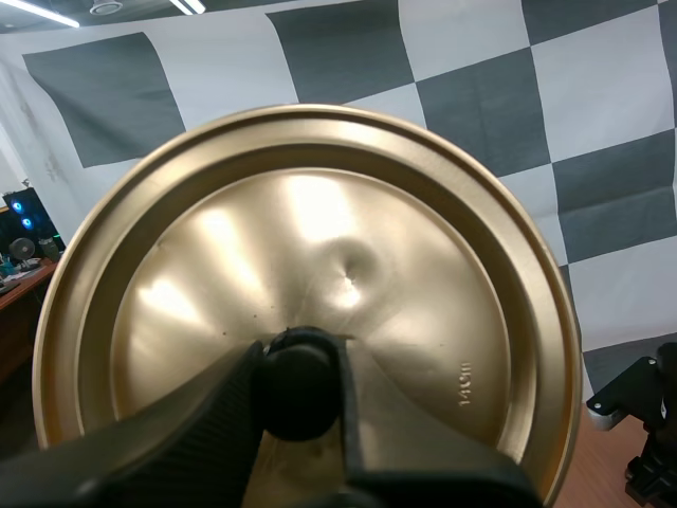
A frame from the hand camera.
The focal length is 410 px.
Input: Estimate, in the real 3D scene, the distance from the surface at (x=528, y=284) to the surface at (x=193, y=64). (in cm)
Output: Close to 54.1 centimeters.
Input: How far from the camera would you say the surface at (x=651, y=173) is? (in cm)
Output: 56.7 centimeters from the camera.
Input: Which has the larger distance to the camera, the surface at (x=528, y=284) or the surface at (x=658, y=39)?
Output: The surface at (x=658, y=39) is the more distant one.
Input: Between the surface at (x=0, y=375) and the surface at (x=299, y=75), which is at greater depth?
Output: The surface at (x=0, y=375) is the more distant one.
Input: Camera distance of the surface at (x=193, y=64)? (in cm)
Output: Approximately 53.6 centimeters.
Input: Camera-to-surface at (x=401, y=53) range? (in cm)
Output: The camera is 54.3 centimeters from the surface at (x=401, y=53).
